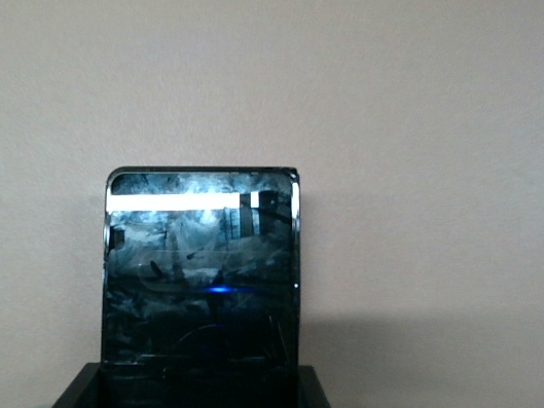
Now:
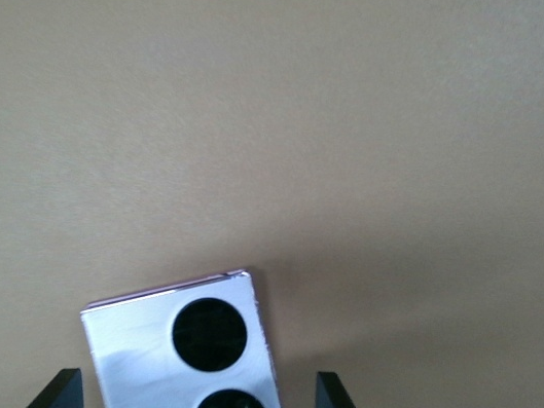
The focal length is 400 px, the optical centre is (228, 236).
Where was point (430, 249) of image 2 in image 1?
[523, 354]
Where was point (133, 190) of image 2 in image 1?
hidden
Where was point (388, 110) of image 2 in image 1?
[516, 205]
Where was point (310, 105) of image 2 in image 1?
[442, 177]
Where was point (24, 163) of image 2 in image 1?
[148, 144]
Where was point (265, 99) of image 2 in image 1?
[401, 158]
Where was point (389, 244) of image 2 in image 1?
[483, 336]
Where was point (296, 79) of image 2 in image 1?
[436, 149]
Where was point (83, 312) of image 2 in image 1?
moved
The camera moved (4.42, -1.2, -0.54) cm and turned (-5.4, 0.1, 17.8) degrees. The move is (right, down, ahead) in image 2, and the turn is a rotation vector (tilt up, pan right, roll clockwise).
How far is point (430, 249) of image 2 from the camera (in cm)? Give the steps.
Same point in image 1: (523, 354)
Lens distortion: small
With the camera's turn undone = (523, 354) rotated by (5.4, -0.1, -17.8) degrees = (534, 221)
Disparity in x = 534 - 430 = 104 px
Pixels from centre = 534 - 228 = 306 px
Depth = (focal length * move right - pixels from centre * move ahead) / disparity = (400 * 4.42 - 306 * (-0.54)) / 104 = (1768 - (-165.24)) / 104 = 1933.24 / 104 = 18.6 cm
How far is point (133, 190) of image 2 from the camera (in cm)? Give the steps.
Same point in image 1: hidden, so can't triangulate
Depth: about 18.4 cm
